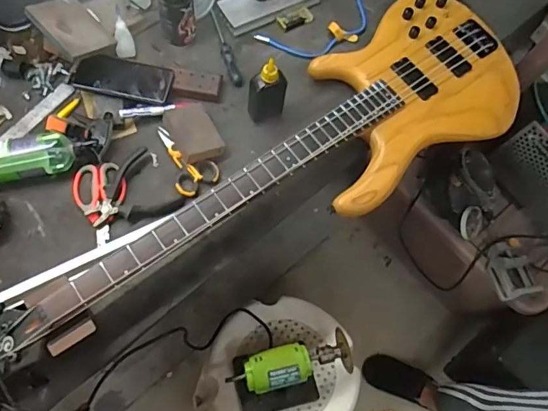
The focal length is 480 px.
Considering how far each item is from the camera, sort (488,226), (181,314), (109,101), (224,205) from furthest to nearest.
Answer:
(181,314), (488,226), (109,101), (224,205)

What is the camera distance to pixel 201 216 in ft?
2.338

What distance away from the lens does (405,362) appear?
1.413 m

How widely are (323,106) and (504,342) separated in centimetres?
80.3

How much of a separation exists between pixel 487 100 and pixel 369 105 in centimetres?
21.7

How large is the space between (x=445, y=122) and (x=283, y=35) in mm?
352

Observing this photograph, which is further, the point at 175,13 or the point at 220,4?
the point at 220,4

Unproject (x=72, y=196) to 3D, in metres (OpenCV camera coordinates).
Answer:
(-0.327, -0.014, 0.763)

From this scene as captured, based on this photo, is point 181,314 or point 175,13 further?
point 181,314

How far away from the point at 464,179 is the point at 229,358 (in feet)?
2.252

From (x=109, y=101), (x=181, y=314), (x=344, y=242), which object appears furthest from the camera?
(x=344, y=242)

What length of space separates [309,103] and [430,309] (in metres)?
0.851

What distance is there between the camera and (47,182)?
0.775 meters

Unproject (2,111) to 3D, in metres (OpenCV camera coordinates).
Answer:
(-0.467, -0.162, 0.810)

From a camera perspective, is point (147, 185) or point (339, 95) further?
point (339, 95)

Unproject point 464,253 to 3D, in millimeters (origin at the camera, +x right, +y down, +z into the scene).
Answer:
(477, 121, 1216)

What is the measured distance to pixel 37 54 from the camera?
0.851m

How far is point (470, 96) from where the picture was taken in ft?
2.829

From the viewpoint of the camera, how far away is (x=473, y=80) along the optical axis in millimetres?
880

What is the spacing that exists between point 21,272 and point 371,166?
1.904 feet

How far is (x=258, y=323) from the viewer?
1015mm

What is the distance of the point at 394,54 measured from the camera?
88.3 centimetres

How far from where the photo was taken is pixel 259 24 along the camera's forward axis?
938mm
